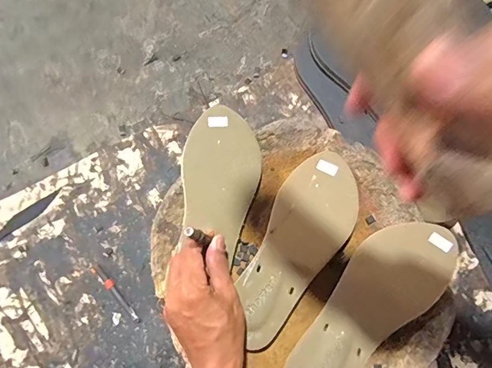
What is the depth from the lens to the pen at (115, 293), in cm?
53.8
